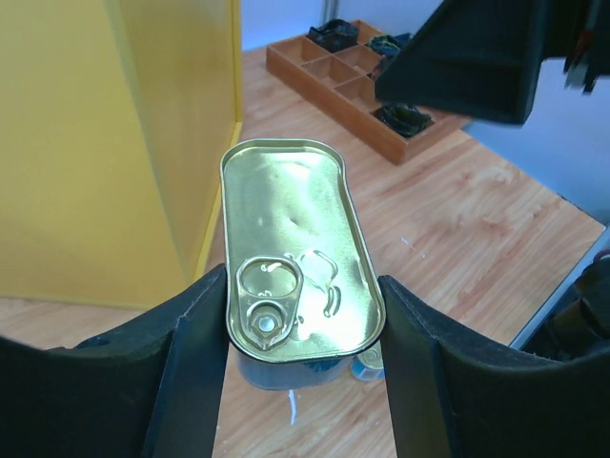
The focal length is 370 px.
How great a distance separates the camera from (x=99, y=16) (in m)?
0.165

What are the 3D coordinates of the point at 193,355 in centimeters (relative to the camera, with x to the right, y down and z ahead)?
(-2.8, 3.0, 8.9)

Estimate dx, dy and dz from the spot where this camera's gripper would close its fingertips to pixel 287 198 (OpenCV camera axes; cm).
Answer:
(-0.9, -3.2, 0.6)

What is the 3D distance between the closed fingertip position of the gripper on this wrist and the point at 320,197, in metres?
0.035

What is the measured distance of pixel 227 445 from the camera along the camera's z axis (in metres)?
0.341

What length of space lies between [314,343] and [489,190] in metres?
0.570

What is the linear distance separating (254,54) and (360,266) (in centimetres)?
74.6

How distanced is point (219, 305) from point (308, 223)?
0.167 feet

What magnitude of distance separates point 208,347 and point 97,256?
10.73 inches

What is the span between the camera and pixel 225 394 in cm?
36.7

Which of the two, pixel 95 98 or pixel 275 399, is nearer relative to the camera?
pixel 95 98

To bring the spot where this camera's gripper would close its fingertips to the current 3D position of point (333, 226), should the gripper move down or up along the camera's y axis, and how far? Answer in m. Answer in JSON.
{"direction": "up", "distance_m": 0.021}

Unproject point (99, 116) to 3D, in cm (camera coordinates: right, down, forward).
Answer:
(-11.9, -6.5, 20.8)

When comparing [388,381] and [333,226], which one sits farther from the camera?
[333,226]

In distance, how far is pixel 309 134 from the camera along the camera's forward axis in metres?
0.632

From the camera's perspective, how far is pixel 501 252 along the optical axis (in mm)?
523

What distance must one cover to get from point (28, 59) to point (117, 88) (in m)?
0.041

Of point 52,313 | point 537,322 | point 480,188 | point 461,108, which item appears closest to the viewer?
point 461,108

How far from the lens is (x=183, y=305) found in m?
0.100

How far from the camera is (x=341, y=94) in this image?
62.7 cm

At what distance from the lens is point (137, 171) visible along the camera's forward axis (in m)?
0.240

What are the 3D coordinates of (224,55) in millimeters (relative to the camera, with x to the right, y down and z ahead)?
(-106, -217, 454)

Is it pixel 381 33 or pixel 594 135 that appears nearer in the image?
pixel 594 135

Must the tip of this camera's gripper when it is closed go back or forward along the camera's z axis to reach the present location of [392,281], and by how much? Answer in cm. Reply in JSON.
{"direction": "back", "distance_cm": 1.9}

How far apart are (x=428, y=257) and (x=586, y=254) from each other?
0.249 meters

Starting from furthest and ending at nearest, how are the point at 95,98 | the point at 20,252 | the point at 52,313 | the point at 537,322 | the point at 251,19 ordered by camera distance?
the point at 251,19
the point at 537,322
the point at 52,313
the point at 20,252
the point at 95,98

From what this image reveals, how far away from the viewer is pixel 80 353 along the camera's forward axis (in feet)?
0.198
